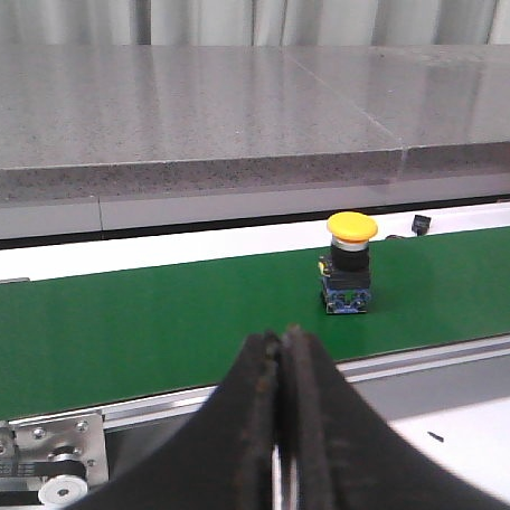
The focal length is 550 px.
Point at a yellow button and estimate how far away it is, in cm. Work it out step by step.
Pixel: (349, 226)
Edge pixels: (328, 227), (377, 227)
Span in pixels = 377 - 328 = 49 px
Actual span ≈ 3.7 cm
Depth = focal length * actual span / span in pixels = 550 * 3.7 / 49 = 41.5 cm
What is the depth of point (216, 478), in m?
0.07
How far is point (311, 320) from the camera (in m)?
0.42
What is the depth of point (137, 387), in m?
0.35
